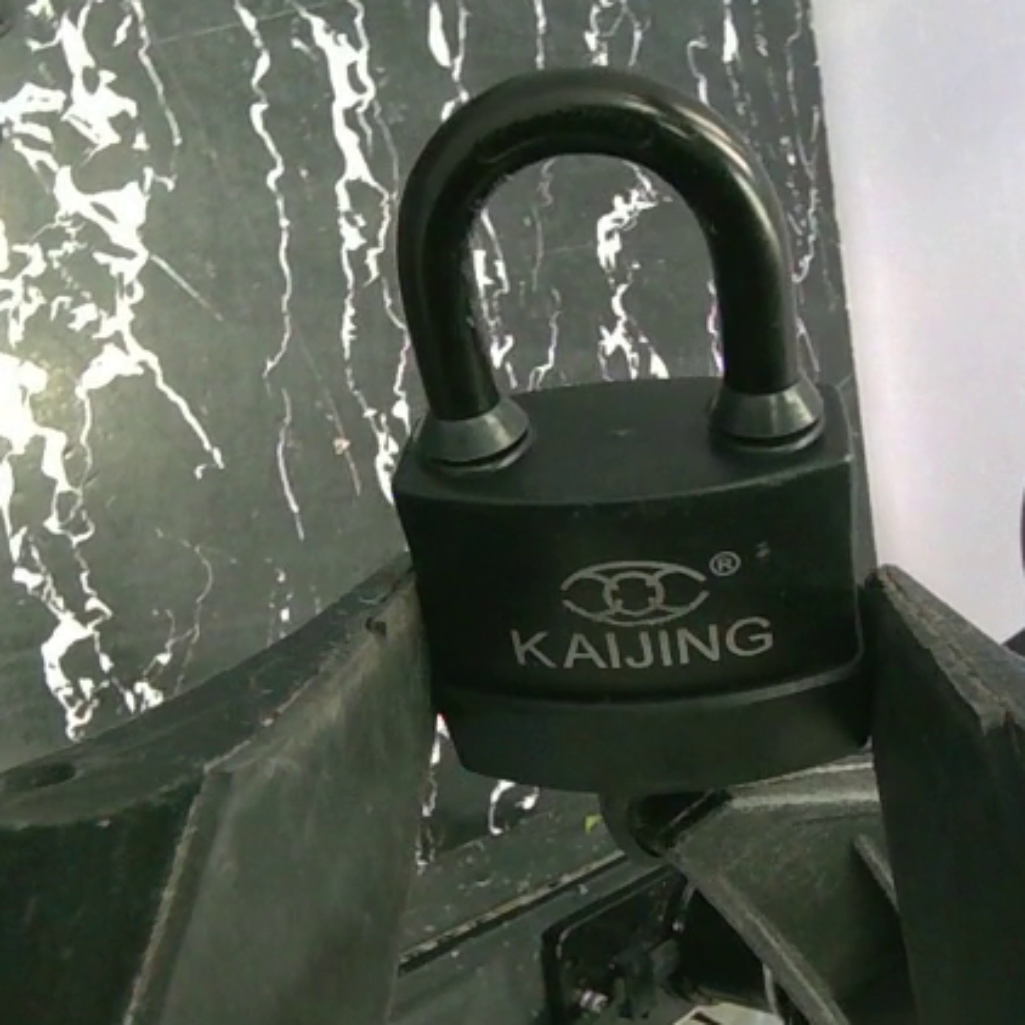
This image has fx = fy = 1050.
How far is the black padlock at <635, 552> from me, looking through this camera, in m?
around 0.114 m
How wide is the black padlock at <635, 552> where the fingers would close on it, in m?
around 0.052 m
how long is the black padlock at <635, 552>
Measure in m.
around 0.081 m
